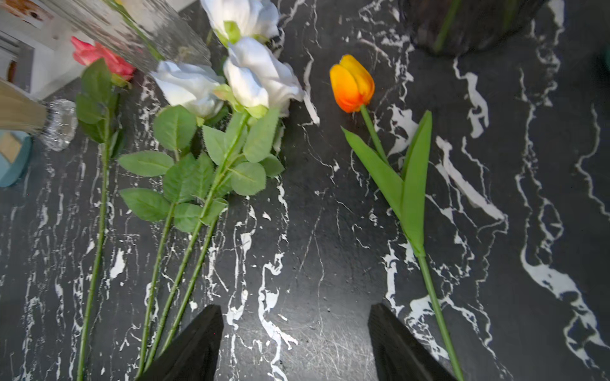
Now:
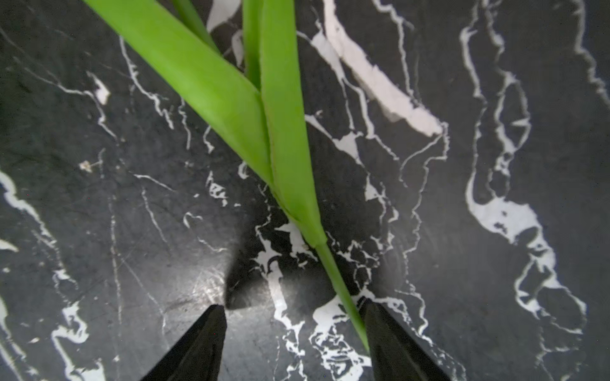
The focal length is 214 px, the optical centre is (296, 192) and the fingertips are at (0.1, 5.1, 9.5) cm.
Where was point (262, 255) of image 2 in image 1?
[387, 256]
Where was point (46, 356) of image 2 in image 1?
[254, 276]
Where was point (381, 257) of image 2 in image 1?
[460, 279]
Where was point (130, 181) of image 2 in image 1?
[333, 203]
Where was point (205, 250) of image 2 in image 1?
[358, 245]
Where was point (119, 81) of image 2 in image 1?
[345, 164]
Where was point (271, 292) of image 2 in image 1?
[387, 280]
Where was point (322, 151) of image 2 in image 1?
[433, 212]
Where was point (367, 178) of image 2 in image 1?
[456, 232]
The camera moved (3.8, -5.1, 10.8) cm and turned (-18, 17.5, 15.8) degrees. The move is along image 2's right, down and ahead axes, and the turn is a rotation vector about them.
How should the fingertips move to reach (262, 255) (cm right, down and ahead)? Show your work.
Match in image 1: (387, 256)
Lens distortion: small
With the camera's turn undone = (387, 256) rotated by (18, -17.5, -15.8) degrees = (319, 169)
Disparity in y = 169 − 255 = -86 px
Pixels from centre = 169 − 192 = -23 px
Depth = (focal length × move down − pixels from centre × move ahead) / disparity = (214 × (-5.1) − (-23) × 10.8) / (-86) = (-1091.4 − (-248.4)) / (-86) = -843 / (-86) = 9.8 cm
Right of the camera ≈ -1.5 cm
Down from the camera ≈ 2.7 cm
Offset = (right, down, depth) − fingertips = (-1.5, 2.7, 9.8) − (0.1, 5.1, 9.5) = (-1.6, -2.4, 0.3) cm
Would closing now pinch that exact spot? no
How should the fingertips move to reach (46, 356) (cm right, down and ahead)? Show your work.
Match in image 1: (254, 276)
Lens distortion: small
With the camera's turn undone = (254, 276) rotated by (18, -17.5, -15.8) degrees = (203, 227)
Disparity in x = 203 − 46 = 157 px
Pixels from centre = 203 − 296 = -93 px
Depth = (focal length × move right − pixels from centre × move ahead) / disparity = (214 × 3.8 − (-93) × 10.8) / 157 = (813.2 − (-1004.4)) / 157 = 1817.6 / 157 = 11.6 cm
Right of the camera ≈ -13.6 cm
Down from the camera ≈ 8.4 cm
Offset = (right, down, depth) − fingertips = (-13.6, 8.4, 11.6) − (0.1, 5.1, 9.5) = (-13.7, 3.3, 2.1) cm
Would closing now pinch that exact spot? no
